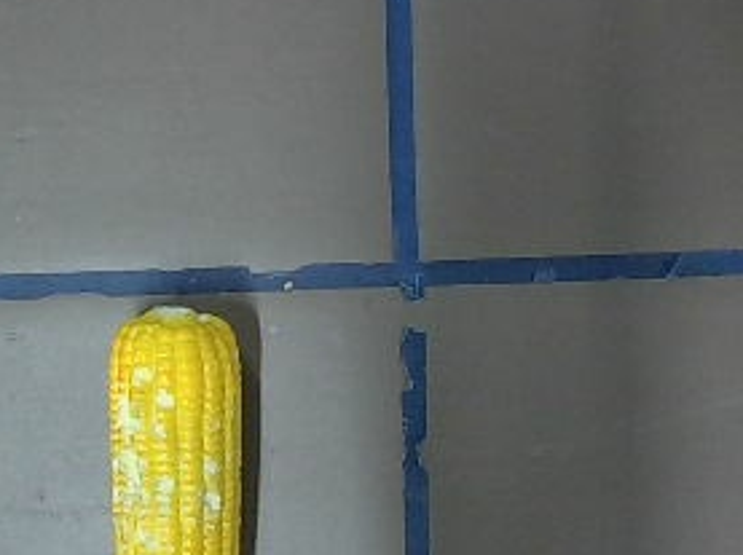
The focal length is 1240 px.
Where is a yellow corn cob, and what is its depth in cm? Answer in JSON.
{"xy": [175, 398], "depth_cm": 44.5}
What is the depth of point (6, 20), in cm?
48.1
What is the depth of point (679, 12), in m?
0.47
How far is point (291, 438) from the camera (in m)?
0.50
